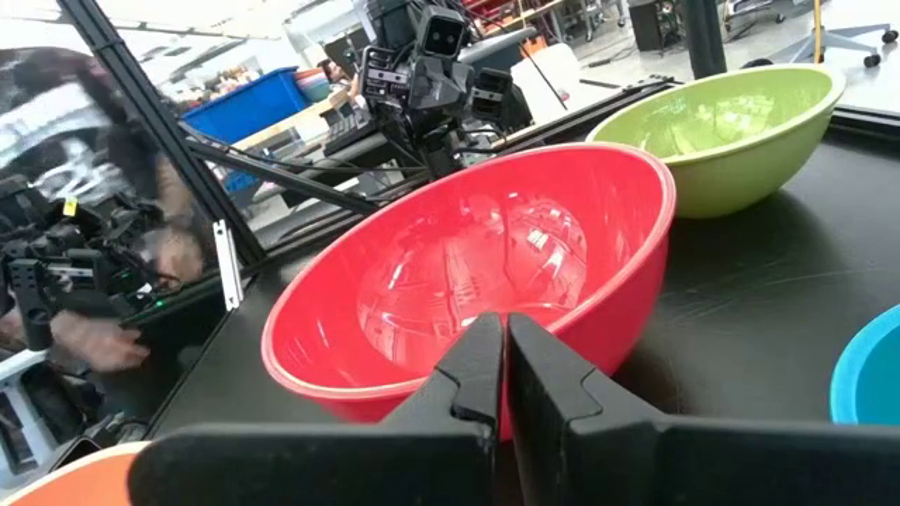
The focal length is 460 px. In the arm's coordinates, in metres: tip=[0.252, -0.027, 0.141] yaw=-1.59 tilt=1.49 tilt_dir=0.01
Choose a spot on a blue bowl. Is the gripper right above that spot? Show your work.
Blue bowl: at (866, 371)
Where the gripper would land: below the picture
Gap right in the picture ≈ 0.117 m
Gap up in the picture ≈ 0.046 m
Picture right, in the arm's axes = (cos(yaw), sin(yaw)) = (cos(-1.59), sin(-1.59)) = (-0.019, -1.000)
Picture up, in the arm's axes = (-sin(yaw), cos(yaw)) = (1.000, -0.019)
Move = gap right × picture right + gap up × picture up = 0.117 × (-0.019, -1.000) + 0.046 × (1.000, -0.019) = (0.044, -0.118) m
Target = tip + move = (0.252, -0.027) + (0.044, -0.118) = (0.296, -0.145) m
Length of the move = √(0.044² + (-0.118)²) = 0.126 m
Lined up (within 0.02 m)? 0.126 ≥ 0.02, so no
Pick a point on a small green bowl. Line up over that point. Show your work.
Small green bowl: at (733, 127)
Where the gripper would land: below the picture
Gap right in the picture ≈ 0.236 m
Gap up in the picture ≈ 0.357 m
Picture right, in the arm's axes = (cos(yaw), sin(yaw)) = (cos(-1.59), sin(-1.59)) = (-0.019, -1.000)
Picture up, in the arm's axes = (-sin(yaw), cos(yaw)) = (1.000, -0.019)
Move = gap right × picture right + gap up × picture up = 0.236 × (-0.019, -1.000) + 0.357 × (1.000, -0.019) = (0.353, -0.243) m
Target = tip + move = (0.252, -0.027) + (0.353, -0.243) = (0.605, -0.270) m
Length of the move = √(0.353² + (-0.243)²) = 0.429 m
Lined up already (within 0.02 m)? 0.429 ≥ 0.02, so no
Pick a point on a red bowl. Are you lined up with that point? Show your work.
Red bowl: at (529, 236)
Where the gripper would land: below the picture
Gap right in the picture ≈ 0.016 m
Gap up in the picture ≈ 0.245 m
Picture right, in the arm's axes = (cos(yaw), sin(yaw)) = (cos(-1.59), sin(-1.59)) = (-0.019, -1.000)
Picture up, in the arm's axes = (-sin(yaw), cos(yaw)) = (1.000, -0.019)
Move = gap right × picture right + gap up × picture up = 0.016 × (-0.019, -1.000) + 0.245 × (1.000, -0.019) = (0.245, -0.021) m
Target = tip + move = (0.252, -0.027) + (0.245, -0.021) = (0.497, -0.048) m
Length of the move = √(0.245² + (-0.021)²) = 0.246 m
Lined up (within 0.02 m)? 0.246 ≥ 0.02, so no
